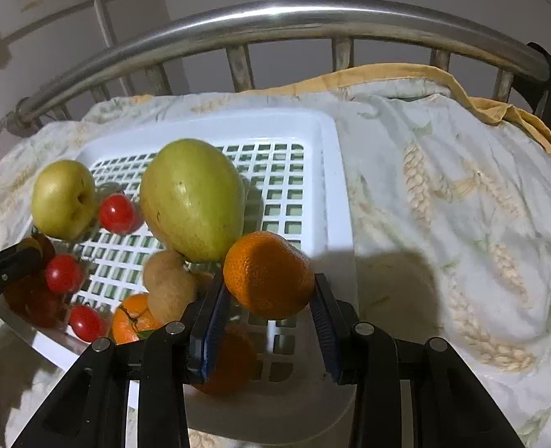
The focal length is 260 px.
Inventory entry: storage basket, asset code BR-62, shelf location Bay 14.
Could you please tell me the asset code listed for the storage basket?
The asset code listed for the storage basket is BR-62.

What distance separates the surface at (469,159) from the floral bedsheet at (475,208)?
approximately 6.0 centimeters

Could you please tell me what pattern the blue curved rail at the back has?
The curved rail at the back is actually a plain metallic grey-brown, not blue, and it shows no clear pattern.

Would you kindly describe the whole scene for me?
A black gripper is holding a round orange item above a white basket containing assorted produce in red, orange, brown and yellow-green. The basket rests on pale, wrinkled fabric with a faint floral pattern. A curved metal rail runs along the back.

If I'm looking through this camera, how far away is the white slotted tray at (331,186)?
approximately 16.1 centimeters

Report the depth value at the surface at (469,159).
approximately 19.0 centimeters

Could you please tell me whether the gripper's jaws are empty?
No, the jaws are not empty.

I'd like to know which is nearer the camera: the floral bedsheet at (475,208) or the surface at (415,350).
the surface at (415,350)

